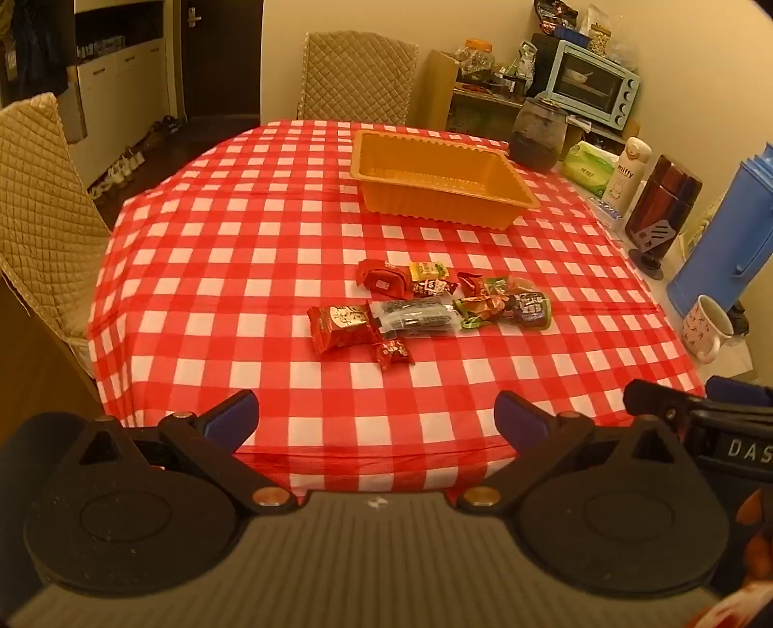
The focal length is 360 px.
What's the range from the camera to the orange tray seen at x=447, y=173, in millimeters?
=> 618 millimeters.
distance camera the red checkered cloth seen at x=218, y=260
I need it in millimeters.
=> 403 millimeters.
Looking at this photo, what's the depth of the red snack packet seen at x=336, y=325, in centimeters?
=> 32 centimeters.
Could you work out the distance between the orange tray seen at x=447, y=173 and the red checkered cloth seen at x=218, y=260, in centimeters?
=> 43 centimeters.
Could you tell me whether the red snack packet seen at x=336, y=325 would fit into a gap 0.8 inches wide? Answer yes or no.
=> No.
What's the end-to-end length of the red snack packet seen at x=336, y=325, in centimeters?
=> 6 centimeters.
